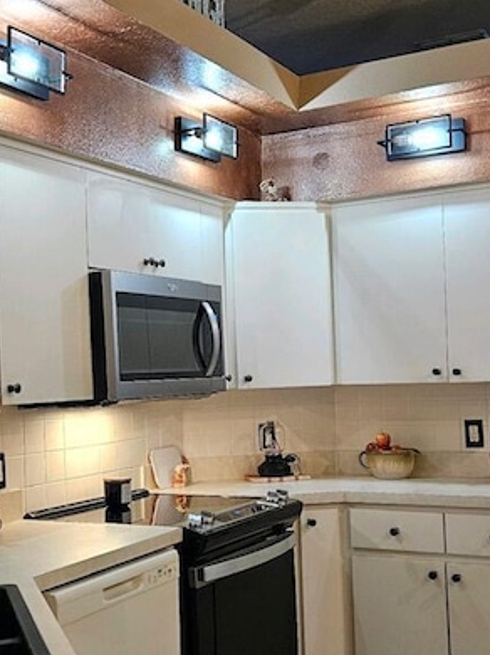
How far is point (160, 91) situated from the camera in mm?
3625

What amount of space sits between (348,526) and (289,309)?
36.6 inches

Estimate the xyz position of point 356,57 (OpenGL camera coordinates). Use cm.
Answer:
(52, 128, -470)

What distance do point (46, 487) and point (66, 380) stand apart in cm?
53

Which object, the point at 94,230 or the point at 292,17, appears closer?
the point at 94,230

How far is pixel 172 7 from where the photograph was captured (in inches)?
121

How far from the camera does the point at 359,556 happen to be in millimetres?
3740

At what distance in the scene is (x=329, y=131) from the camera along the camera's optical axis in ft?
13.9

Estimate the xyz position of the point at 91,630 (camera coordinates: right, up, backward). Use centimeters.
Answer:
(-39, -78, -238)

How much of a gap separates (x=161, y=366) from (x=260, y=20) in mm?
1620

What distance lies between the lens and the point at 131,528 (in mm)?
2832

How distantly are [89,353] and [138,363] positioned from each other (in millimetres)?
214

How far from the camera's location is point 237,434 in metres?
4.27

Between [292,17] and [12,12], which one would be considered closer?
[12,12]

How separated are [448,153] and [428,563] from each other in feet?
5.34

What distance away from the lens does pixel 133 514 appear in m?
3.43

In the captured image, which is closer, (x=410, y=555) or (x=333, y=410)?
(x=410, y=555)

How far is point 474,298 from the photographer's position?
391 centimetres

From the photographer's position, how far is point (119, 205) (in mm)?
3281

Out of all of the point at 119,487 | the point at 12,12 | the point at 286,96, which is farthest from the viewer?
the point at 286,96

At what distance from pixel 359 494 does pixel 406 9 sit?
1977 mm

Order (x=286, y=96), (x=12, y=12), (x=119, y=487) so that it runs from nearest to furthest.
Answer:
1. (x=12, y=12)
2. (x=119, y=487)
3. (x=286, y=96)

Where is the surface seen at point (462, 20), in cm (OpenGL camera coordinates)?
(92, 130, -427)
